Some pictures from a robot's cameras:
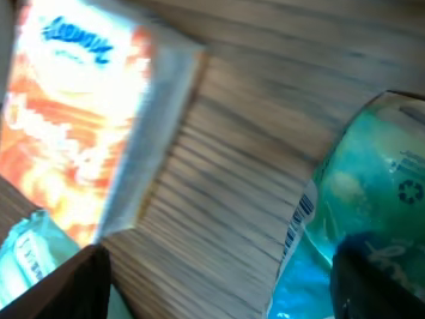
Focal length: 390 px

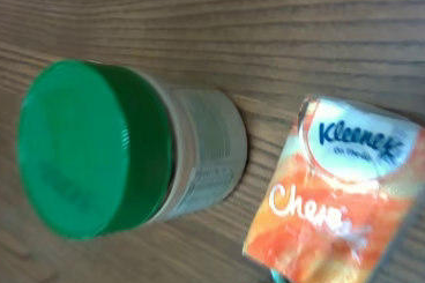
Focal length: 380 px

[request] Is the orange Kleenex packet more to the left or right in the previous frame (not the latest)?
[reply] left
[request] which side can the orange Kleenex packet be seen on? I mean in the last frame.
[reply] right
